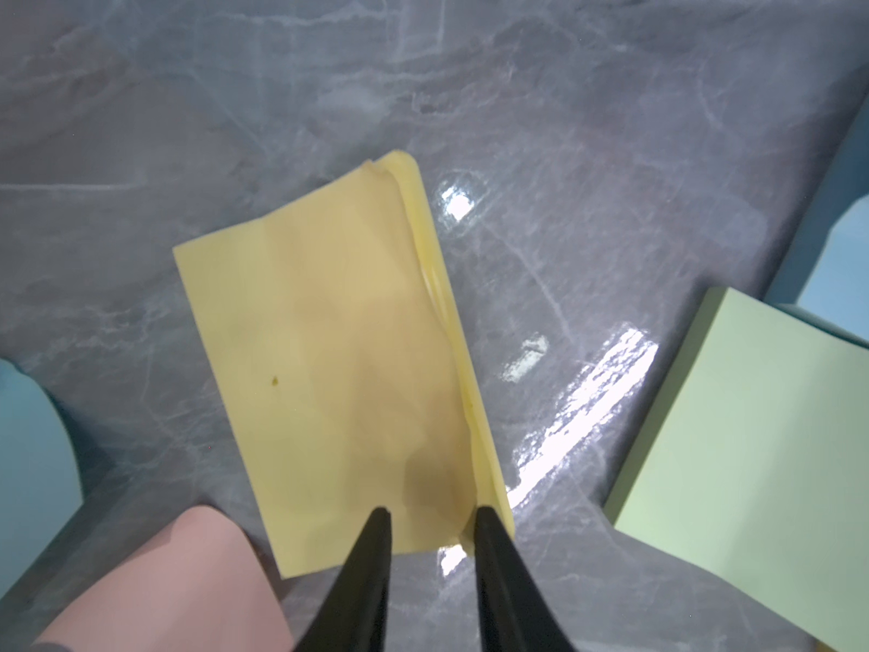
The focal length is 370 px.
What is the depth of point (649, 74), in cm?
11.1
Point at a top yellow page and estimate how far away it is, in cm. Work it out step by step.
Pixel: (321, 297)
Edges: (293, 202), (405, 552)
Span in pixels = √((405 − 293)² + (552 − 202)²) = 367 px
True span ≈ 11.3 cm
Depth = focal length × true span ÷ span in pixels = 370 × 11.3 ÷ 367 = 11.4 cm
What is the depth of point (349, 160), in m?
0.114
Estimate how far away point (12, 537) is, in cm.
11.4
